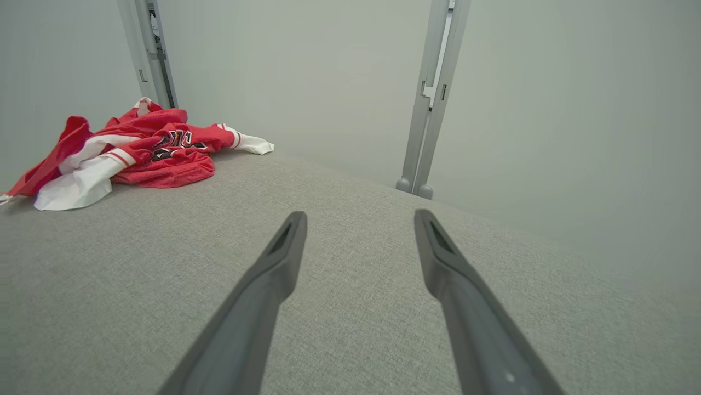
What depth does the camera see the point at (464, 366) at? Measure in centimeters. Answer in JSON.
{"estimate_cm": 6.3}
What depth does the camera see the garment at (132, 153) at? Measure in centimeters. Answer in JSON.
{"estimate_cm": 36.9}
What depth does the camera see the point at (285, 167) at? Measure in centimeters. Answer in JSON.
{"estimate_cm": 48.3}
What depth does the camera see the point at (615, 70) at? Measure in centimeters. Answer in JSON.
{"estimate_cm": 47.5}
What depth does the camera see the point at (375, 312) at? Measure in centimeters. Answer in JSON.
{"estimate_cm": 22.8}
What depth does the camera see the point at (402, 320) at? Measure in centimeters. Answer in JSON.
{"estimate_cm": 22.3}
Estimate the real-world distance between the garment at (132, 153) and the point at (615, 70). Measure in centimeters. Answer in JSON.
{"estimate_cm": 82.5}
